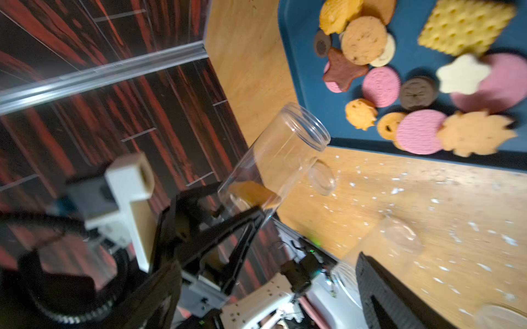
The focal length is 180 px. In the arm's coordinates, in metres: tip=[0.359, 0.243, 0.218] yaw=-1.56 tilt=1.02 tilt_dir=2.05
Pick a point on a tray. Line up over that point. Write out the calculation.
Tray: pixel (296, 57)
Where the gripper would land: (444, 127)
Error right in the picture ≈ -0.218 m
Error up in the picture ≈ -0.017 m, after correcting for the viewing angle (in raw pixels, the point is above the landing spot)
Picture right, in the arm's axes = (cos(yaw), sin(yaw)) = (cos(-1.56), sin(-1.56)) = (0.011, -1.000)
Picture up, in the arm's axes = (-sin(yaw), cos(yaw)) = (1.000, 0.011)
Move = error right * picture right + error up * picture up = -0.218 * (0.011, -1.000) + (-0.017) * (1.000, 0.011) = (-0.019, 0.218) m
New position = tip + move = (0.359, 0.243) + (-0.019, 0.218) = (0.340, 0.461) m
Length of the move = sqrt((-0.019)^2 + 0.218^2) = 0.219 m
Already lined up (within 0.02 m)? 0.219 >= 0.02, so no
